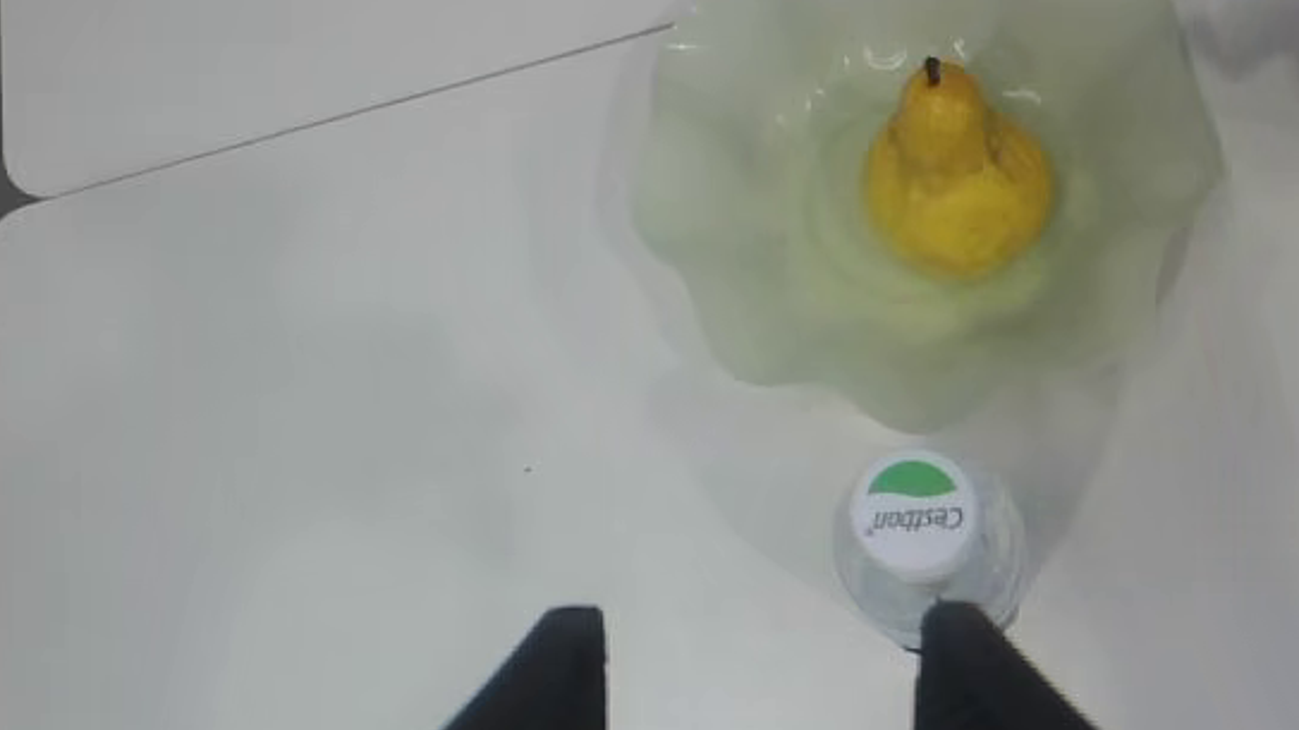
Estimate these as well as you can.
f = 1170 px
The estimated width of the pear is 0.074 metres.
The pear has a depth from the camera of 0.425 metres.
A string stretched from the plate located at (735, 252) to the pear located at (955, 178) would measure 0.097 metres.
